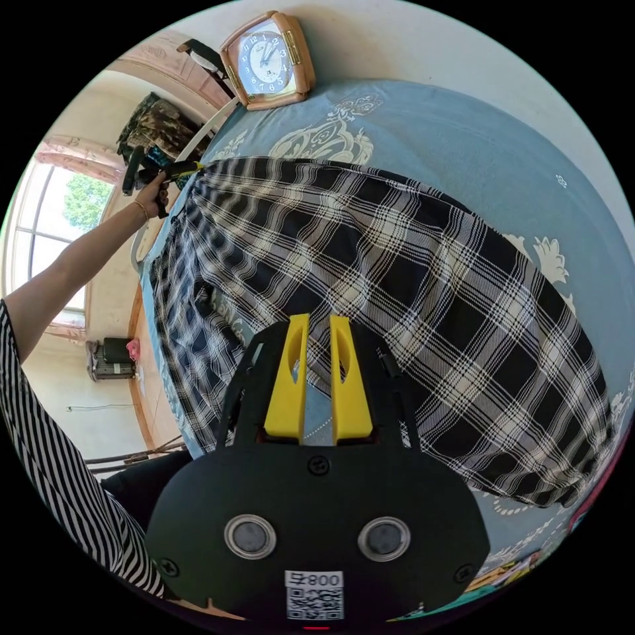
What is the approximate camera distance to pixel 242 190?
0.28 meters

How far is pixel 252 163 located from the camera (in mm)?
273
